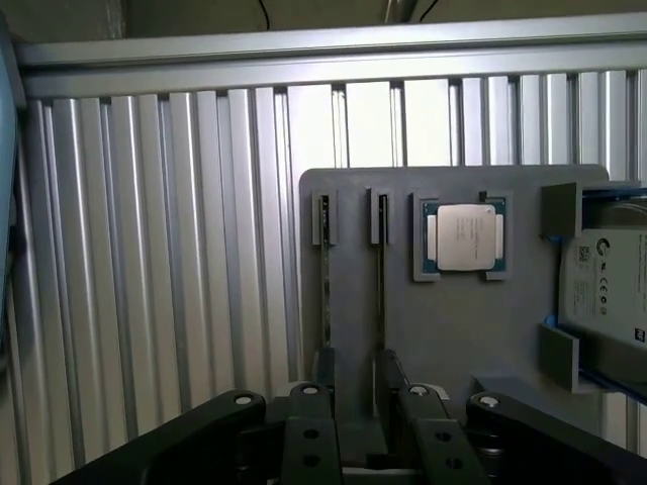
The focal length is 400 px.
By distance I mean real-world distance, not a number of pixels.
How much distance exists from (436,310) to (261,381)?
131 millimetres

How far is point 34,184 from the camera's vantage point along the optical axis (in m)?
0.27

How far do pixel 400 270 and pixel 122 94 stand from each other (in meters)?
0.23

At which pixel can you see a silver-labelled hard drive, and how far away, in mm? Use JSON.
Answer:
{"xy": [607, 287], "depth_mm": 218}

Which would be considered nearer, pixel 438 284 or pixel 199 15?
pixel 438 284

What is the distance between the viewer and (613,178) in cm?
27.1

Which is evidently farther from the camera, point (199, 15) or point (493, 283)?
point (199, 15)

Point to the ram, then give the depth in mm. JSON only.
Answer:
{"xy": [381, 293], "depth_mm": 260}

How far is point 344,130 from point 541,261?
16.0 cm

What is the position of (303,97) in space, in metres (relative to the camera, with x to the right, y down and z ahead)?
(-0.013, -0.102, 0.269)

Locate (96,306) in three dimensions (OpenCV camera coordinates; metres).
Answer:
(-0.159, 0.042, 0.278)

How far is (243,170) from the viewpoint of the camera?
273 mm

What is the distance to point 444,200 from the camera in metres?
0.27

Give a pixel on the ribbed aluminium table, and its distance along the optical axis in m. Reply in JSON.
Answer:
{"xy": [152, 253], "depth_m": 0.276}

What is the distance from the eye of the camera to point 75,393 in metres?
0.28

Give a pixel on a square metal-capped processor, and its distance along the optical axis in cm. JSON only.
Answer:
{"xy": [465, 237], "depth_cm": 25.3}

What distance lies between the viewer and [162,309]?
0.28 metres

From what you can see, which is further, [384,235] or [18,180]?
[18,180]

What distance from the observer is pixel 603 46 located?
0.877 ft

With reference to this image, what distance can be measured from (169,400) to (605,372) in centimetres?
27.7

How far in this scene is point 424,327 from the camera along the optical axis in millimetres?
270

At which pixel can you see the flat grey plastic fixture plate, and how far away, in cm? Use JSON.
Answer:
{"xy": [445, 334], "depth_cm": 27.0}
